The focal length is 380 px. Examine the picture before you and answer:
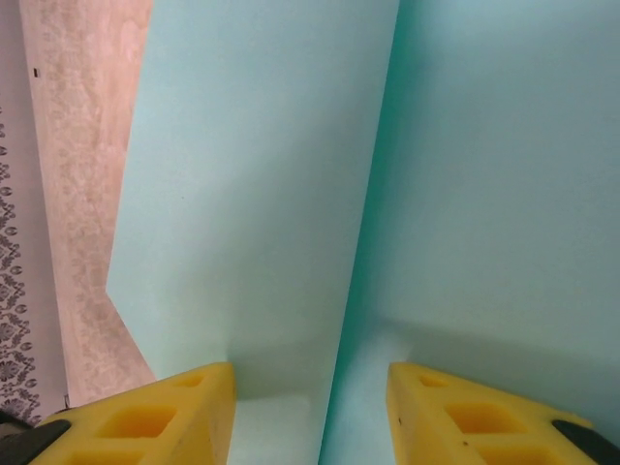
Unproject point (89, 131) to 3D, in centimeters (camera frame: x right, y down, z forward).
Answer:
(-17.7, -8.5, 30.3)

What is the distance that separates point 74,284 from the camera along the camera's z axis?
42.5cm

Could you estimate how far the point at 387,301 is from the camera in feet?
0.32

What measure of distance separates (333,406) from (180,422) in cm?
6.2

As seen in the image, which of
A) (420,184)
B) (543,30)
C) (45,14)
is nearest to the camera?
(543,30)

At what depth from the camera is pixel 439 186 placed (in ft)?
0.27

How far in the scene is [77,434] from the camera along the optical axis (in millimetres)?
60

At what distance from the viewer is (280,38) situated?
89 mm

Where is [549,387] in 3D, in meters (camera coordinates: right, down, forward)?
(0.045, 0.028, 0.070)

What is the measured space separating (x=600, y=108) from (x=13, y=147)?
2.236 feet

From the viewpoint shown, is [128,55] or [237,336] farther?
[128,55]

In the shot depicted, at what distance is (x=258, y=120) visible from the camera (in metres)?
0.09

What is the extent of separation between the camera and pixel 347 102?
8.9cm

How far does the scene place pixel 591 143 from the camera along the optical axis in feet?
0.20

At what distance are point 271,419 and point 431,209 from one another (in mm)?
72

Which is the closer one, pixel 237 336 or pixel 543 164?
pixel 543 164

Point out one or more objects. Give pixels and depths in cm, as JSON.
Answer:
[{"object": "paper", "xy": [262, 194], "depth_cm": 9.3}]

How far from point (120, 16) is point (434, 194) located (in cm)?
23.1
